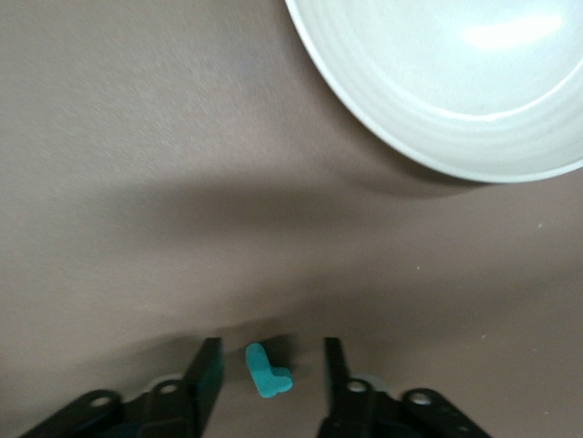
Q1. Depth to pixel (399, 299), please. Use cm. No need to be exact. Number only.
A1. 18

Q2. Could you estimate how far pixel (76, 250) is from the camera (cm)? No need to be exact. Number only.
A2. 15

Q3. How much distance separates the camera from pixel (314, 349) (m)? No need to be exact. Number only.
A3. 0.18

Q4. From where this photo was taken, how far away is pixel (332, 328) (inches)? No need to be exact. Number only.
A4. 7

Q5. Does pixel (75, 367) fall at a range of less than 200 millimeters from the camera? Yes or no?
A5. yes

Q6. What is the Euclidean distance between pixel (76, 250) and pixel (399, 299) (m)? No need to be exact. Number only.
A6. 0.15

